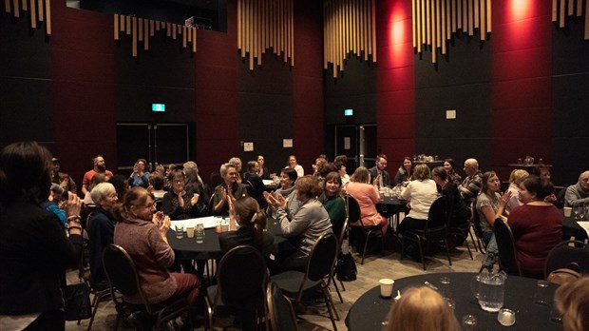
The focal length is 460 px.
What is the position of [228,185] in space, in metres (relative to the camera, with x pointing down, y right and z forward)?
(0.27, -0.88, 6.06)

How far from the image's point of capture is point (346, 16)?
39.6 feet

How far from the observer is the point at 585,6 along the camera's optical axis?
8.05m

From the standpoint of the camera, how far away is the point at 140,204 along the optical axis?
3.45 m

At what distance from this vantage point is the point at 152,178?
21.5 ft

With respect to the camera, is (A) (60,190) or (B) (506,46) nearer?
(A) (60,190)

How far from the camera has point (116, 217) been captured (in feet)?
12.1

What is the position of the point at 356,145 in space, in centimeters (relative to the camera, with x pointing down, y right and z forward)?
(-57, 172, 1259)

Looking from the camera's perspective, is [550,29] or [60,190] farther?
[550,29]

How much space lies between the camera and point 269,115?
11.9 m

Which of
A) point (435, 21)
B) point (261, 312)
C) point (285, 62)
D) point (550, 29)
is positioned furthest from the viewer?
point (285, 62)

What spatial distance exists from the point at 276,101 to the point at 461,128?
185 inches

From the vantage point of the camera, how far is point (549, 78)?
8680 millimetres

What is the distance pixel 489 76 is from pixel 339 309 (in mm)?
6905

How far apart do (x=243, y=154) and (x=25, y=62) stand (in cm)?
507

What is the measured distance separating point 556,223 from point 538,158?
5829 mm

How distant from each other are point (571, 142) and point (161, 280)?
801 centimetres

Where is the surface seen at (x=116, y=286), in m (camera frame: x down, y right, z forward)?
(0.91, -1.33, 3.41)

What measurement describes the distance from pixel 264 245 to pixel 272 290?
1.22m

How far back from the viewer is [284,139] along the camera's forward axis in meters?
12.2

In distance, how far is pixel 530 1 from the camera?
8.83 meters

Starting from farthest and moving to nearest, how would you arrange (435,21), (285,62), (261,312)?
(285,62)
(435,21)
(261,312)
